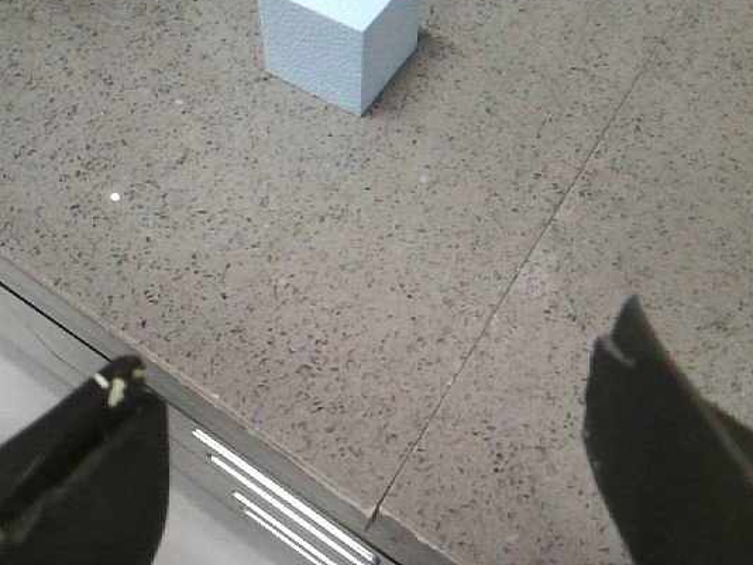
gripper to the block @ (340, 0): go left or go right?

For the block @ (340, 0), it's left.

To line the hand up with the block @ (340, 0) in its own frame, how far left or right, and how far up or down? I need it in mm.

You'd move 12 mm left and 49 mm up.

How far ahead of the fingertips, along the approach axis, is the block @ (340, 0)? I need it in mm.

236 mm or so.

